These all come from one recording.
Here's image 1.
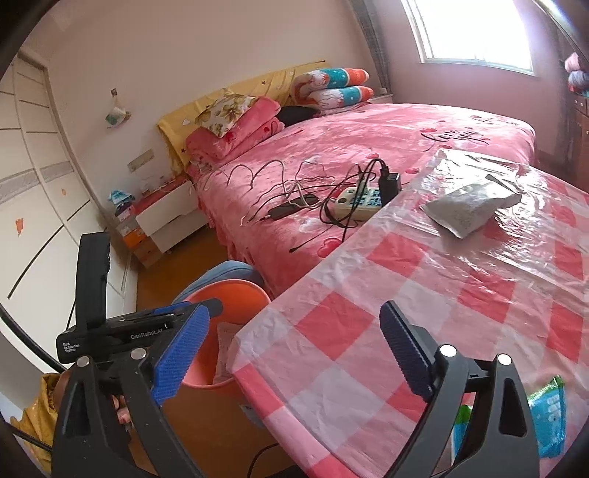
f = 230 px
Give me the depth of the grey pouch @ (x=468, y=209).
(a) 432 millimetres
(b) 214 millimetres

(b) 214 millimetres

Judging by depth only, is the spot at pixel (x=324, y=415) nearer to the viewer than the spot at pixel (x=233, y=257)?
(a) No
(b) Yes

(b) Yes

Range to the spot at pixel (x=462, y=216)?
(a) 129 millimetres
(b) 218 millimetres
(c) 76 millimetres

(b) 218 millimetres

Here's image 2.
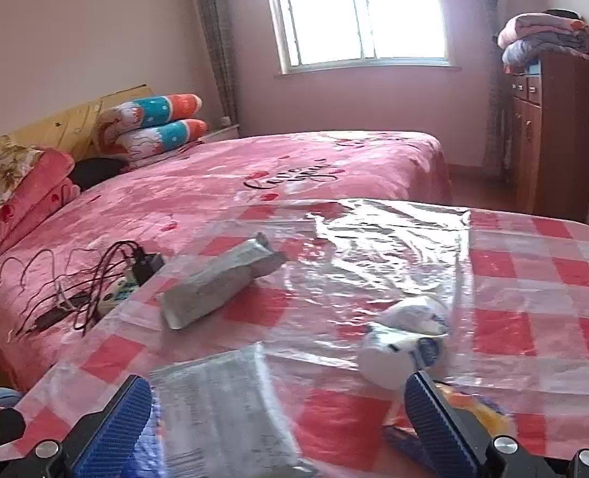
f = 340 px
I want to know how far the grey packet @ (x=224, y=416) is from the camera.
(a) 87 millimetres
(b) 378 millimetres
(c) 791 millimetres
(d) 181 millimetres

(d) 181 millimetres

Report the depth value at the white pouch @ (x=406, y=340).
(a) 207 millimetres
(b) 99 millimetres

(a) 207 millimetres

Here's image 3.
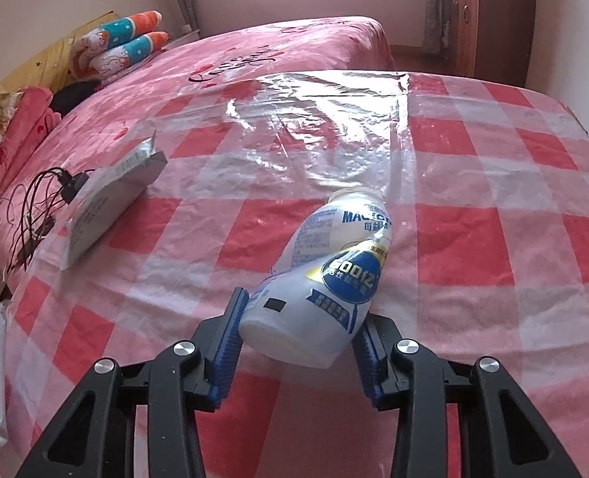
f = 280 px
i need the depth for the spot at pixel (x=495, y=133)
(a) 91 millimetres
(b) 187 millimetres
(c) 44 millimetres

(b) 187 millimetres

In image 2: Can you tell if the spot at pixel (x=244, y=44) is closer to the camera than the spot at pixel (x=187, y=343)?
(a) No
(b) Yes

(a) No

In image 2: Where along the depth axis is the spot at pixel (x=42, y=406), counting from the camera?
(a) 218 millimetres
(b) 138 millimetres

(a) 218 millimetres

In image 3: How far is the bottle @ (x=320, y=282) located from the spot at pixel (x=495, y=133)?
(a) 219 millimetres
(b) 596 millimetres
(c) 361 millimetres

(a) 219 millimetres

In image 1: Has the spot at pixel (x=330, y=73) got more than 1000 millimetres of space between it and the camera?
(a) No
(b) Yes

(b) Yes

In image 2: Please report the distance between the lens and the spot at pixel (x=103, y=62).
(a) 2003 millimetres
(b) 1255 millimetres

(a) 2003 millimetres

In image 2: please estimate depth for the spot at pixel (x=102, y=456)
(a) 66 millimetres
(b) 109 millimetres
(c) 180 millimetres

(a) 66 millimetres

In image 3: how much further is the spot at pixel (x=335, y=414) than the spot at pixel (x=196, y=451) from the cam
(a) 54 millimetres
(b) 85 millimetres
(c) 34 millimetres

(a) 54 millimetres

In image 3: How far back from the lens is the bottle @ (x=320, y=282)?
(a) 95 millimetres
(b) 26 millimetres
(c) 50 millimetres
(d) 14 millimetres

(a) 95 millimetres

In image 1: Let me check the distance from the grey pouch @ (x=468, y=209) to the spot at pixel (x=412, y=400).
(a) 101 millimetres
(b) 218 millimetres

(b) 218 millimetres

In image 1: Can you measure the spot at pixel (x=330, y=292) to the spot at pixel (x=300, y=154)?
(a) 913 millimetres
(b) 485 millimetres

(a) 913 millimetres

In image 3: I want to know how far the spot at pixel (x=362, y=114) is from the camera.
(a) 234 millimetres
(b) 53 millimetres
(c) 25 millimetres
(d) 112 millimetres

(a) 234 millimetres

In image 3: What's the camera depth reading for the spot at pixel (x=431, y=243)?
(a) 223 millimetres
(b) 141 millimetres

(b) 141 millimetres

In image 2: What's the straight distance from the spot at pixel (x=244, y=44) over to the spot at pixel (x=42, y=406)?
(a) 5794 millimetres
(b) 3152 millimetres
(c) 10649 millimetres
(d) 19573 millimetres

(b) 3152 millimetres

